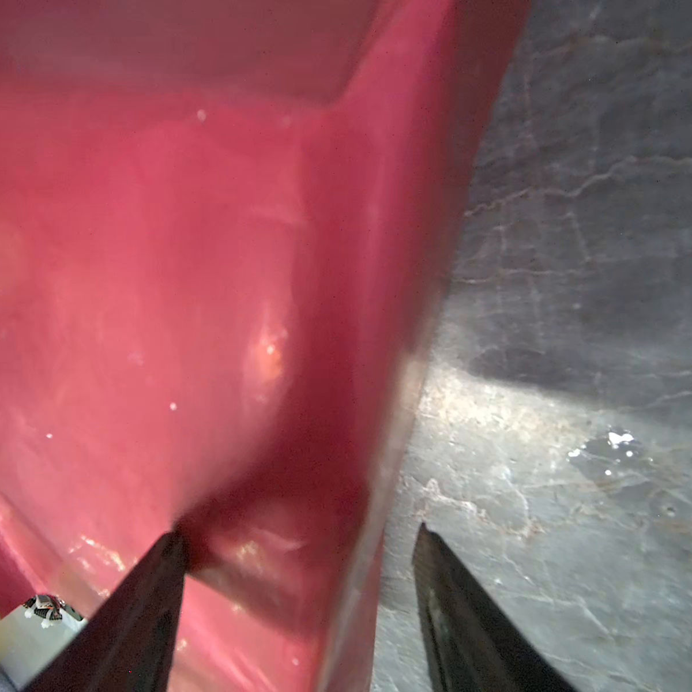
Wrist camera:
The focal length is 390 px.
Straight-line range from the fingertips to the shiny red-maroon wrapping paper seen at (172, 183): 83mm.
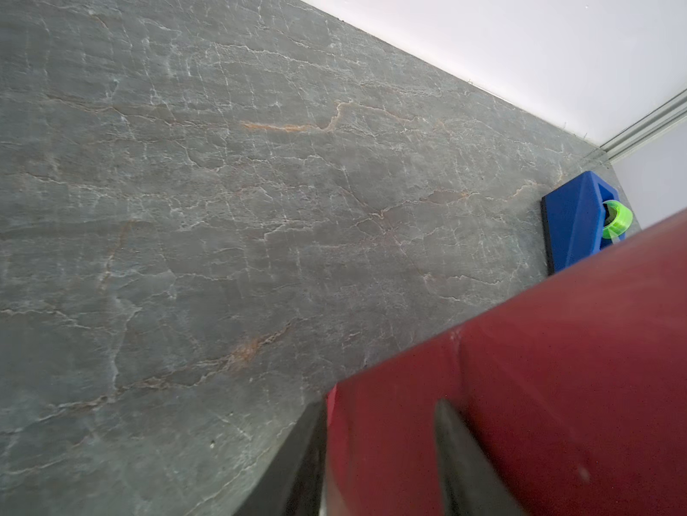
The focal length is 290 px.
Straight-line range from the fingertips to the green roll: 382mm.
